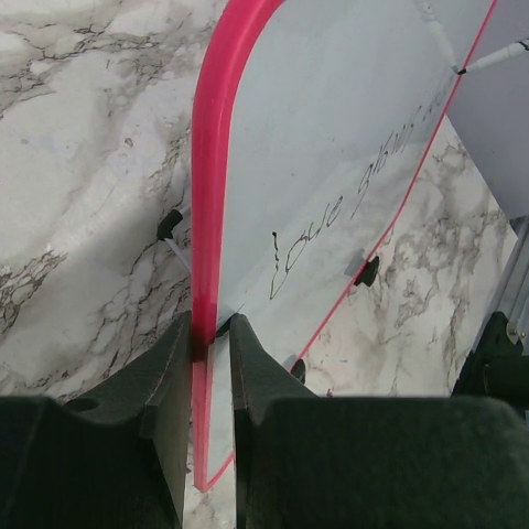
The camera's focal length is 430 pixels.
The arm's lateral step to align the jaws with the whiteboard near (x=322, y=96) is 3.2 centimetres right.
Along the tool axis, the whiteboard sits beyond the tool tip by 3.2 centimetres.
